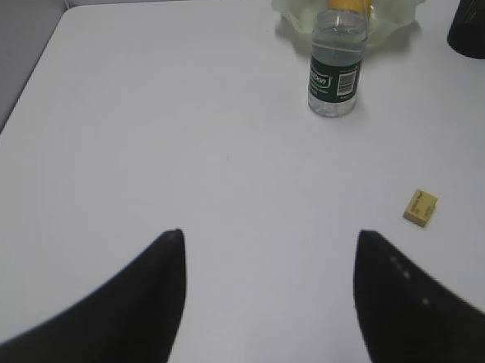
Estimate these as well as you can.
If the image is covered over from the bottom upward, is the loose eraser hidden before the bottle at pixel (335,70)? yes
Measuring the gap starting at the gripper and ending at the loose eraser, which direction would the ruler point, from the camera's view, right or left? right
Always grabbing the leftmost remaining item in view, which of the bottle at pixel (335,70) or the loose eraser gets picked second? the loose eraser
